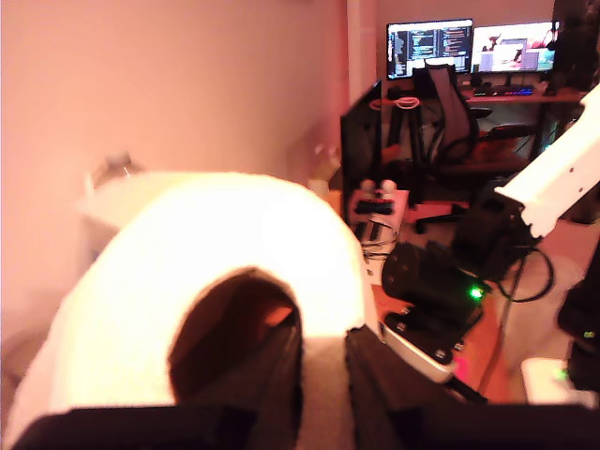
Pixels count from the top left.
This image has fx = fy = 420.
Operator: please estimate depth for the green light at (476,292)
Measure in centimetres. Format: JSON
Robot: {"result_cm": 46.0}
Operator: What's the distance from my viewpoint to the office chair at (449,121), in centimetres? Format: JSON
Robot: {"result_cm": 205.8}
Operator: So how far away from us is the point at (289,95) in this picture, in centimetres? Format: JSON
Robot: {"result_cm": 154.8}
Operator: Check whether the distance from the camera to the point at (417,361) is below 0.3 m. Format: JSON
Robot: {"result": false}
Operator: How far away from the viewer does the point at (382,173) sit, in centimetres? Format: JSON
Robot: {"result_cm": 234.3}
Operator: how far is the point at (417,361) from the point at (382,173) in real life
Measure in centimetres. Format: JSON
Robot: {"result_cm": 199.6}
